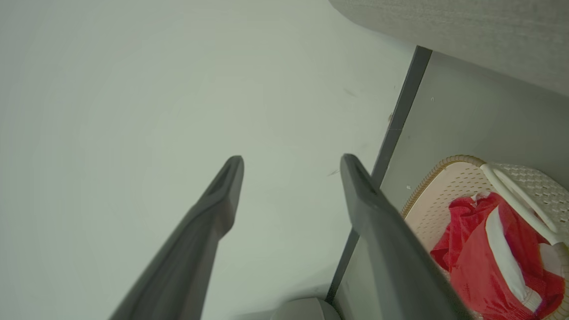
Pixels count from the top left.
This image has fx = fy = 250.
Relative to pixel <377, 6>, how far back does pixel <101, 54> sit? 21.9 cm
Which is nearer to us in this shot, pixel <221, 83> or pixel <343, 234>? pixel <221, 83>
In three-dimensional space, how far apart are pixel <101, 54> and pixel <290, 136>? 43.4 cm
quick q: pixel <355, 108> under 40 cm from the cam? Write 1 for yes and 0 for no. 0
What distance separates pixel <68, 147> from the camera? 53.3 cm
